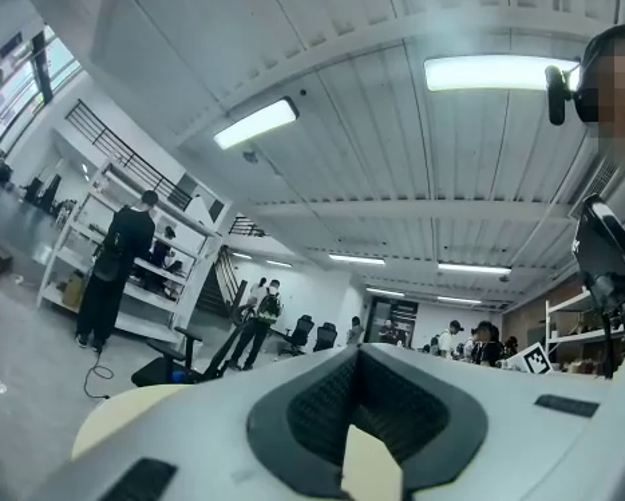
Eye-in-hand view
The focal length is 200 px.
- which of the spot at (410, 169) and the spot at (510, 142) does the camera see from farther away
- the spot at (410, 169)
- Which of these is closer to the viewer: the spot at (499, 114) or the spot at (435, 127)?
- the spot at (499, 114)
- Assess if the spot at (285, 241) is at a larger distance from the camera than the spot at (523, 111). (yes/no)
- yes
- The spot at (285, 241) to the spot at (510, 142), how far?
- 14.9 ft
- What's the as-the-crow-flies distance from the spot at (499, 114) to the spot at (435, 127)?
- 1.8 ft
